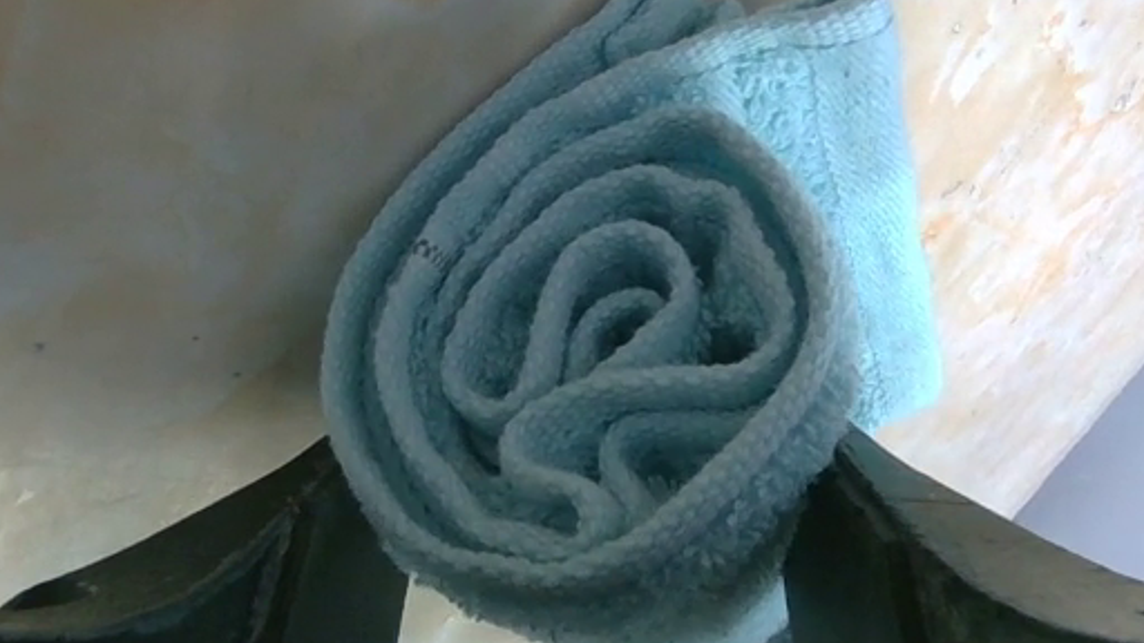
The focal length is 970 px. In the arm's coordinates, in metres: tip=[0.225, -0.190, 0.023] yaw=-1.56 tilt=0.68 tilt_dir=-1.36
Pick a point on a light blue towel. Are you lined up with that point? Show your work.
Light blue towel: at (633, 295)
Spot straight below the gripper: (518, 340)
Error right in the picture ≈ -0.003 m
Error up in the picture ≈ 0.034 m
Picture right, in the arm's axes = (cos(yaw), sin(yaw)) = (cos(-1.56), sin(-1.56)) = (0.011, -1.000)
Picture up, in the arm's axes = (-sin(yaw), cos(yaw)) = (1.000, 0.011)
Move = error right * picture right + error up * picture up = -0.003 * (0.011, -1.000) + 0.034 * (1.000, 0.011) = (0.034, 0.003) m
Goal = tip + move = (0.225, -0.190) + (0.034, 0.003) = (0.259, -0.187) m
Length of the move = sqrt(0.034^2 + 0.003^2) = 0.034 m
Lined up (within 0.02 m)? 0.034 >= 0.02, so no
